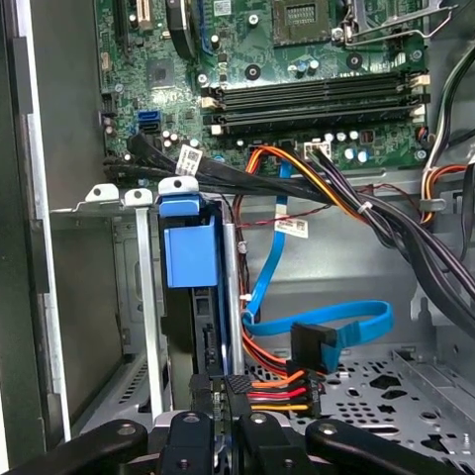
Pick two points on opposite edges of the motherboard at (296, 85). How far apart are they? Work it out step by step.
Actual size ≈ 24.0 cm
Opposite edges: (101, 85), (427, 85)
Size in pixels = 427 - 101 = 326 px
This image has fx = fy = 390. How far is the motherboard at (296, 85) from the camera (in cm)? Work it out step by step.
Depth = focal length * actual size / size in pixels = 390 * 24.0 / 326 = 28.7 cm
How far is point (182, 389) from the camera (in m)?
0.180
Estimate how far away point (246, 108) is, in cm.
29.4
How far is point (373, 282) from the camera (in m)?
0.315
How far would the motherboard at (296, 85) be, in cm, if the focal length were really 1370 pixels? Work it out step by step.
Depth = focal length * actual size / size in pixels = 1370 * 24.0 / 326 = 100.9 cm
